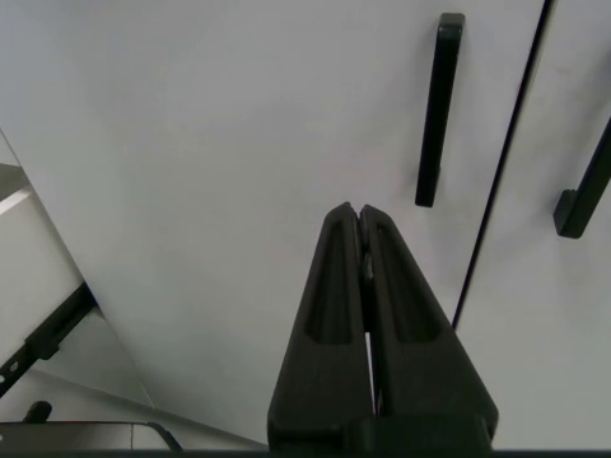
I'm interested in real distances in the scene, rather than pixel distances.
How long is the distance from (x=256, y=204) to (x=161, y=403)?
48.5cm

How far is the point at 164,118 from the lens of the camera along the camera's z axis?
274 millimetres

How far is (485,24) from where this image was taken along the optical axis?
0.581 ft

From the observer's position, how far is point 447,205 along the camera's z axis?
0.808ft

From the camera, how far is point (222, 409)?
0.576m

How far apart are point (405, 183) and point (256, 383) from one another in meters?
0.340

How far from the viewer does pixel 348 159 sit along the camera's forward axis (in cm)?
24.9

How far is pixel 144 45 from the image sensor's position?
243 mm

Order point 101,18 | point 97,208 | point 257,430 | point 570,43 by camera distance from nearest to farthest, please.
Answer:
point 570,43, point 101,18, point 97,208, point 257,430

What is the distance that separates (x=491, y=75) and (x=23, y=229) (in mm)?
419

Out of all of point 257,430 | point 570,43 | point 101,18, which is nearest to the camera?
point 570,43

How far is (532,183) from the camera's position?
8.51 inches

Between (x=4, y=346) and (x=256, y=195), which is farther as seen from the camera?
(x=4, y=346)

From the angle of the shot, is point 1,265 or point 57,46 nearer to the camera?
point 57,46

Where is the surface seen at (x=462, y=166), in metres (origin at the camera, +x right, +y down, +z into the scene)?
(0.087, -0.035, 0.225)

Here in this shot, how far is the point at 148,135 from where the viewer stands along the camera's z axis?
0.288 m

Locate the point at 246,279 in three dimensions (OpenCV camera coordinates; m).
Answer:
(-0.050, 0.043, 0.361)

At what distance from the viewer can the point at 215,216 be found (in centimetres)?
32.1

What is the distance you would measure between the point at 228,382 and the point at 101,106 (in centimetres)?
35.4

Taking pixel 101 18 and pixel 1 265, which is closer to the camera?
pixel 101 18

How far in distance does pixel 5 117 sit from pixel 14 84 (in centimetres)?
4.0

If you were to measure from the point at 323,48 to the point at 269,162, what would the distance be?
83 mm

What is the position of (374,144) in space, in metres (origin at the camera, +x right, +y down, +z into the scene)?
(0.040, -0.048, 0.237)
